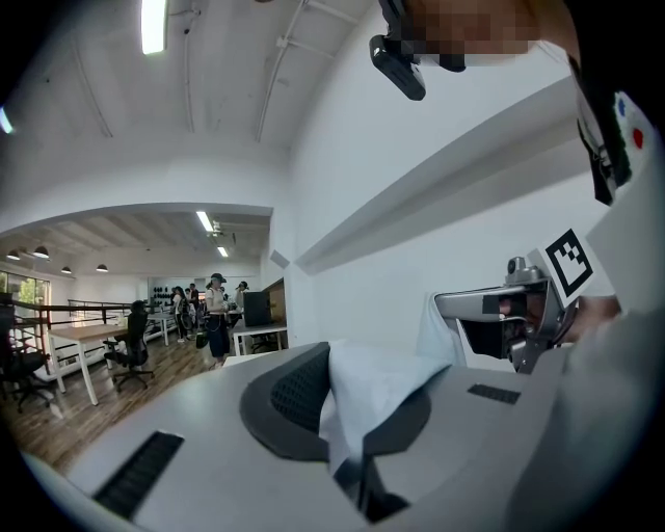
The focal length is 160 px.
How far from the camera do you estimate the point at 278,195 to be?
5.466ft

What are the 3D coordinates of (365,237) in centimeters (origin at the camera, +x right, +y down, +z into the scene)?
(18.8, -16.3, 83.9)

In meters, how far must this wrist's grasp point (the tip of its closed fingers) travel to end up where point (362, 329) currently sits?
0.844

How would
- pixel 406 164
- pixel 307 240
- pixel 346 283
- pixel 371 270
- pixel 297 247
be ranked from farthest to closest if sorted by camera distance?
pixel 297 247 → pixel 307 240 → pixel 346 283 → pixel 371 270 → pixel 406 164

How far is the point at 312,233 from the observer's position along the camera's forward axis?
1087mm

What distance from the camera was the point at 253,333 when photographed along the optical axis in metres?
1.788

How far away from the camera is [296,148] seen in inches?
60.46

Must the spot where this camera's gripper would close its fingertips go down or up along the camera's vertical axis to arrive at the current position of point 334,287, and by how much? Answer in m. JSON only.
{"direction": "down", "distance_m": 0.097}

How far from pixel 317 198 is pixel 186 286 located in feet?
19.881

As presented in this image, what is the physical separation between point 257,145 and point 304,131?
0.784 m

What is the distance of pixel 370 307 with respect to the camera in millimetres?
815

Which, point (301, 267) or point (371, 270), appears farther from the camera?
point (301, 267)

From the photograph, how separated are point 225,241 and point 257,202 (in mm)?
3357

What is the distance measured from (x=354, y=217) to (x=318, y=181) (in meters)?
0.496

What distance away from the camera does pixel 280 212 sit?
1.580 metres

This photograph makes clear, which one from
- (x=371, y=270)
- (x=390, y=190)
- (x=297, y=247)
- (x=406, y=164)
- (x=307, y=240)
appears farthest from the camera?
(x=297, y=247)

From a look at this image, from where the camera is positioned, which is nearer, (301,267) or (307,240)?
(307,240)

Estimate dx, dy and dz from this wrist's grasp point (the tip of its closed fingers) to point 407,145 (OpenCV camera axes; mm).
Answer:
(235, -437, 284)

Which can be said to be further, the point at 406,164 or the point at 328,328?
the point at 328,328

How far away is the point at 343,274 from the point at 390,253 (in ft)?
1.376

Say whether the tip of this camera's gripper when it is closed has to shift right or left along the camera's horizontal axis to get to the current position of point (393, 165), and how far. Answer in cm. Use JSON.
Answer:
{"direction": "right", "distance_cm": 20.1}

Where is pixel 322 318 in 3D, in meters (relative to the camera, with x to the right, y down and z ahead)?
(-0.073, 0.454, 1.350)

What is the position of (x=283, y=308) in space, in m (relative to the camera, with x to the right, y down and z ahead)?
(-0.937, 0.805, 2.967)

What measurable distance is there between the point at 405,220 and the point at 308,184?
0.886 meters

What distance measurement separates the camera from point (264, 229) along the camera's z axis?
363.1cm

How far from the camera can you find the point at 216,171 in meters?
1.364

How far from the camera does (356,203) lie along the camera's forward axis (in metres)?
0.637
